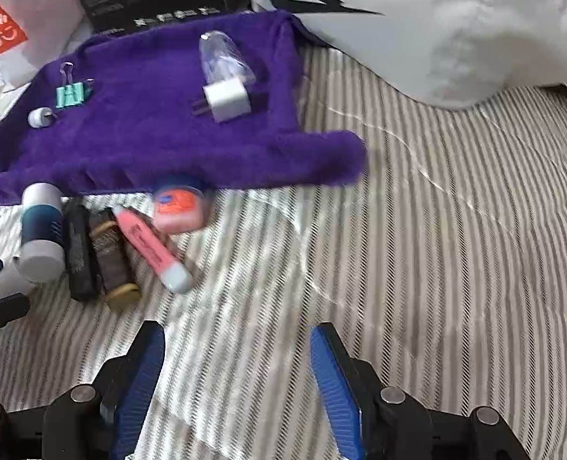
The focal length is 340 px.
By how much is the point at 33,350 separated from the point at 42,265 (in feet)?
0.205

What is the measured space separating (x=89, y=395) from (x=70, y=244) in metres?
0.179

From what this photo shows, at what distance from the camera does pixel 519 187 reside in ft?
0.684

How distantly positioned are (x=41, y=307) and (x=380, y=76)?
0.334m

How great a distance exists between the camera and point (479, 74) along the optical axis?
0.208m

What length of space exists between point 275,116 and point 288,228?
73 millimetres

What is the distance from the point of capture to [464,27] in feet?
0.570

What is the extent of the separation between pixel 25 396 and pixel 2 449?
6.88 inches

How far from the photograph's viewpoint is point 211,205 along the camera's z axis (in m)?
0.222

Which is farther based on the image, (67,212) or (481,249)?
(67,212)

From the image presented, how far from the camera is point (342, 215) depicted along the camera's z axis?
0.210m

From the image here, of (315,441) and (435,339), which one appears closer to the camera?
(315,441)

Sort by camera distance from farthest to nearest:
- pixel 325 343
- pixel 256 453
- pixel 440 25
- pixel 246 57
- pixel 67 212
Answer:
pixel 246 57 → pixel 67 212 → pixel 440 25 → pixel 256 453 → pixel 325 343

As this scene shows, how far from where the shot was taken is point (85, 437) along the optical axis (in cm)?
5.4

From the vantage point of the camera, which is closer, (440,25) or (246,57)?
(440,25)

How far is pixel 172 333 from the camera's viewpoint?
0.179m

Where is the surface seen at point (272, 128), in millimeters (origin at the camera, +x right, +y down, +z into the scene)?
(-6, -64, 204)

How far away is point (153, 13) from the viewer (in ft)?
1.202

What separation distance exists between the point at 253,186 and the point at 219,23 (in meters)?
0.211

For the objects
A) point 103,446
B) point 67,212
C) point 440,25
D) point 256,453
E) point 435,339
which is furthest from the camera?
point 67,212

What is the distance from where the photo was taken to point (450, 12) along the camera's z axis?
0.172 m

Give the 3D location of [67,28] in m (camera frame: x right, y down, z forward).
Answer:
(-0.302, -0.305, 0.352)

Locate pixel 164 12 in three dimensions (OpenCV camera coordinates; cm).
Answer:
(-15.0, -29.8, 36.6)
